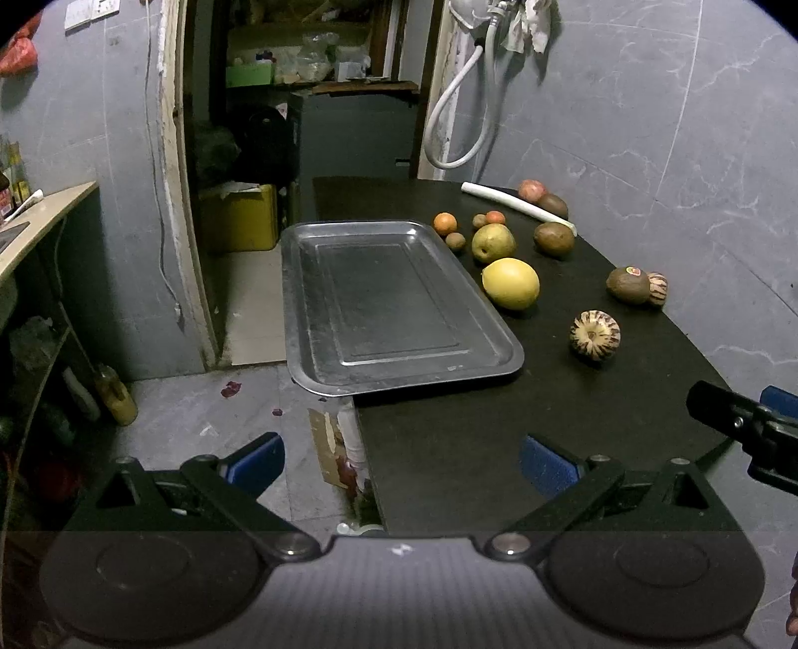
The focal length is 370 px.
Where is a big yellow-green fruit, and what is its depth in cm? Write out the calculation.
Pixel: (511, 282)
Opposite edges: (495, 261), (528, 306)
Apparent size = √((528 − 495)² + (306 − 261)²) = 56 px
Physical size ≈ 6.1 cm
Depth = focal length × physical size / apparent size = 370 × 6.1 / 56 = 40.3 cm
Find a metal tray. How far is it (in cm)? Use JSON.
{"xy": [383, 309], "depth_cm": 38.5}
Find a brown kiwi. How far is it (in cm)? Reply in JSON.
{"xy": [627, 285], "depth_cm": 45.5}
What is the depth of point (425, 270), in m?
0.454
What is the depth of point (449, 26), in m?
0.726
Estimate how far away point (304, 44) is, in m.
1.544
